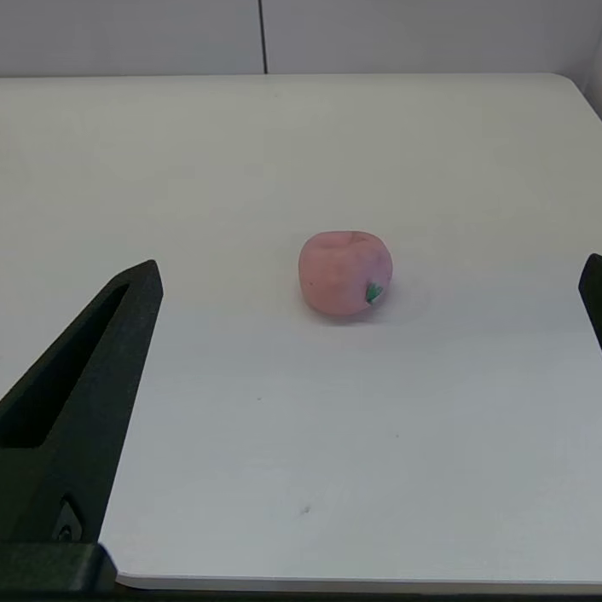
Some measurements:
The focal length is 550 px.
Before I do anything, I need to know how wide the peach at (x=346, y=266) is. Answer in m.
Maybe 0.063 m.
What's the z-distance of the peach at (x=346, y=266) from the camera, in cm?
Roughly 36.2 cm from the viewpoint.
